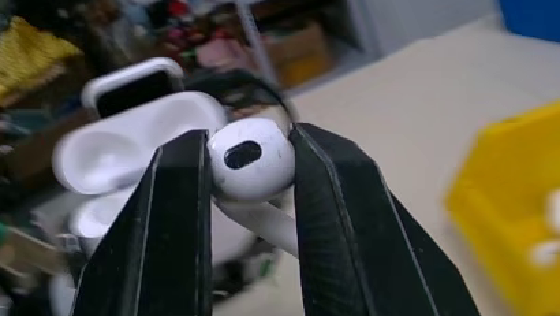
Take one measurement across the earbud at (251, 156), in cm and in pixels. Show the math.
Actual span ~ 1.6 cm
Edge pixels: (245, 119), (260, 201)
Span in the image = sqrt((260 - 245)**2 + (201 - 119)**2) = 83 px
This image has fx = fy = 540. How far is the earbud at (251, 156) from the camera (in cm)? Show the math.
Distance = focal length * actual span / span in the image = 540 * 1.6 / 83 = 10.4 cm
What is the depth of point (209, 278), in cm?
6.3
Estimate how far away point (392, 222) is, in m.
0.068
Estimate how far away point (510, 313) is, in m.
0.309
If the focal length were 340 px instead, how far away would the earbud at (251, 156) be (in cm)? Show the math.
Distance = focal length * actual span / span in the image = 340 * 1.6 / 83 = 6.6 cm
